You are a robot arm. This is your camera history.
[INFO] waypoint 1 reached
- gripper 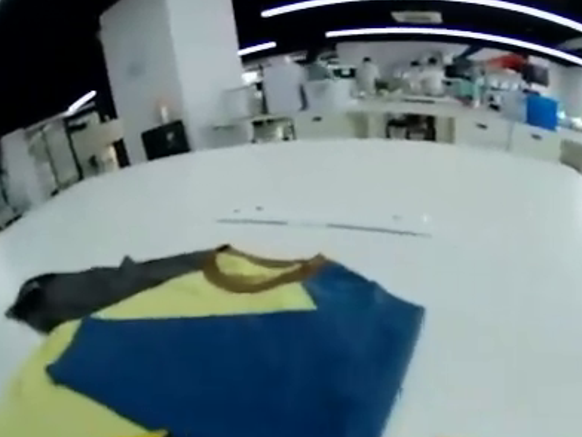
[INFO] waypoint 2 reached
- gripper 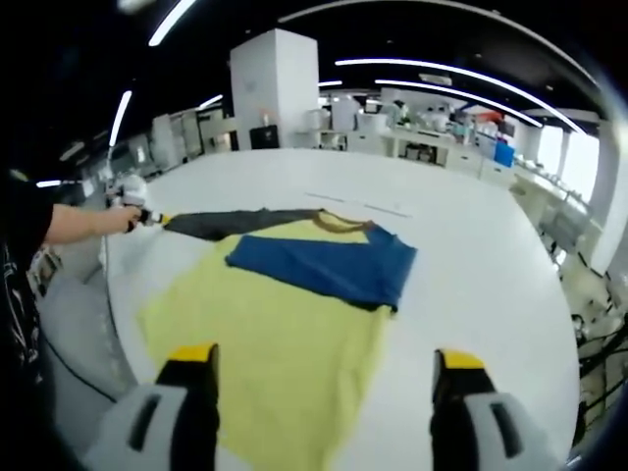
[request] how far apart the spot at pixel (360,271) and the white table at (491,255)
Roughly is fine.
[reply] 0.28 m.
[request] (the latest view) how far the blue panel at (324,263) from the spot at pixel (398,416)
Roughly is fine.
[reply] 0.24 m.
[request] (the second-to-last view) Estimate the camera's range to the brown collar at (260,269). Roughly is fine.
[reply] 0.31 m.
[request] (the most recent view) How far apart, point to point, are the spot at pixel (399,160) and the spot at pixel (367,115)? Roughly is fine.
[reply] 1.61 m.
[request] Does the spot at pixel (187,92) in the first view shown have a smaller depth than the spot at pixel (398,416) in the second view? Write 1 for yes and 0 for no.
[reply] 0
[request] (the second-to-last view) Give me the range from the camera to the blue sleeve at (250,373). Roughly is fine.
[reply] 0.19 m.
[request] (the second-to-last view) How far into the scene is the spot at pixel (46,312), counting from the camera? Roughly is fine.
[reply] 0.30 m.
